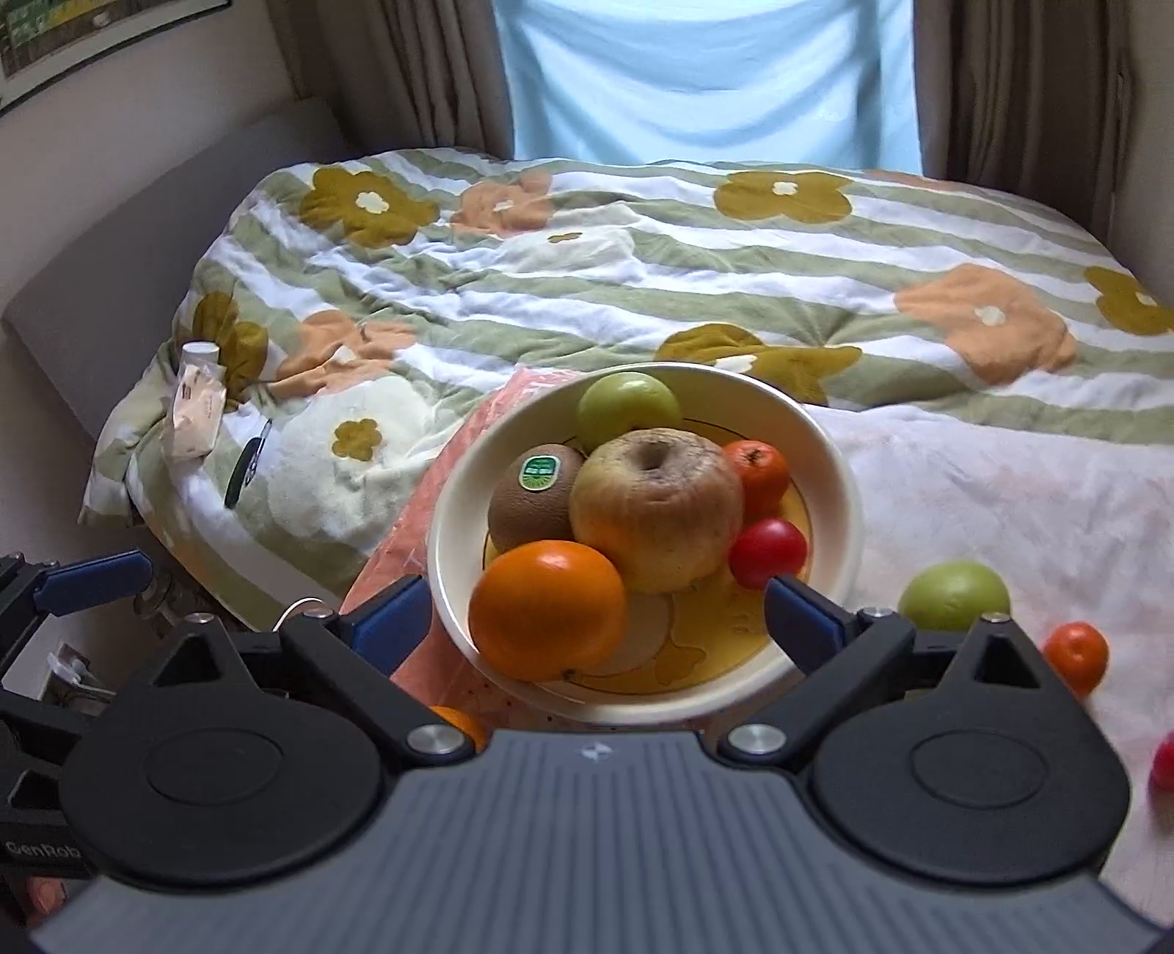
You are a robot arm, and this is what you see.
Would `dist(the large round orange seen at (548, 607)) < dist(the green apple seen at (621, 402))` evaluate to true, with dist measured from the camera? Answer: yes
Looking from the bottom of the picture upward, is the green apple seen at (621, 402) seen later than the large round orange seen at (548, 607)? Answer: yes
